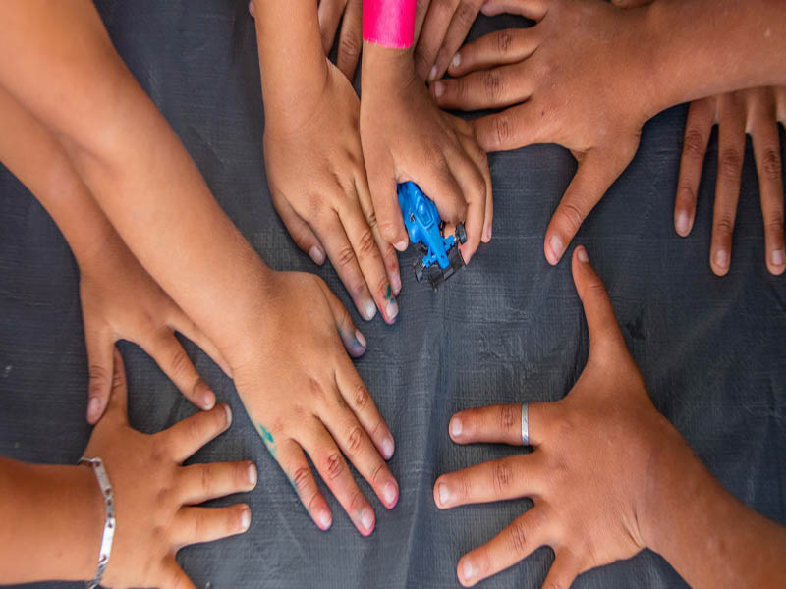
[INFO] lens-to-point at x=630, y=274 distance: 20.8 inches
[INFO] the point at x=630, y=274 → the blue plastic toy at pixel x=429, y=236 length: 4.5 inches
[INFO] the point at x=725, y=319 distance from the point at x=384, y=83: 8.3 inches
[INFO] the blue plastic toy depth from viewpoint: 19.3 inches
